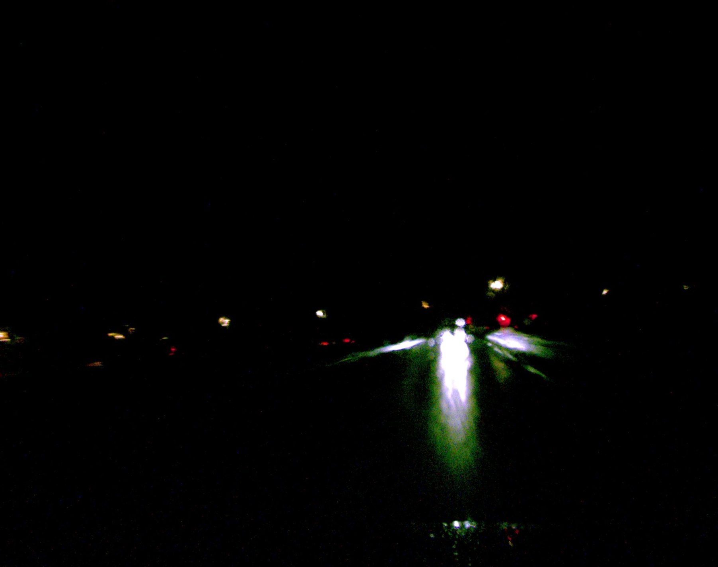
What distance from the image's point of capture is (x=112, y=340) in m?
59.8

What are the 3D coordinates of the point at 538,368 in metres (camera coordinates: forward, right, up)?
(12.13, 6.54, -2.99)

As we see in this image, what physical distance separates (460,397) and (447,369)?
5.91 metres

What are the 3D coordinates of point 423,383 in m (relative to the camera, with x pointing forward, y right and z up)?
(11.05, 2.12, -3.14)

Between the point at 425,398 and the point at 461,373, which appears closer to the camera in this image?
the point at 425,398

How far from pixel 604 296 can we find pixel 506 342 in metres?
67.7

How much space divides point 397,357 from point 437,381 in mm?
11027

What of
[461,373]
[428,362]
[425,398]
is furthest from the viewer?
[428,362]

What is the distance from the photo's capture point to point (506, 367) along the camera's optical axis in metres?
14.1

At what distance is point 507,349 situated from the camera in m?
22.0

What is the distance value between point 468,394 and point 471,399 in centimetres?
66

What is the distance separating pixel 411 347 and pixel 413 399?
19.7 metres

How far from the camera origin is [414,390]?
974 cm

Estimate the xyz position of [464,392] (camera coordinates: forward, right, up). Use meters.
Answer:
(9.20, 2.91, -2.89)

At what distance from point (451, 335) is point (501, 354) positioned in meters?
25.4

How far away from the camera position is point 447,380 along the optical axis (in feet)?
38.0

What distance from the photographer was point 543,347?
11.6m

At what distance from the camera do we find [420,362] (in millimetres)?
18334

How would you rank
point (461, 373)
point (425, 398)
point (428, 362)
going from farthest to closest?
point (428, 362) > point (461, 373) > point (425, 398)

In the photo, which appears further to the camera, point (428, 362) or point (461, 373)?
point (428, 362)

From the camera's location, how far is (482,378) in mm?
11587

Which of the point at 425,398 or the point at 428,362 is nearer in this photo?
the point at 425,398

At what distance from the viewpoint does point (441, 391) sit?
31.4 ft
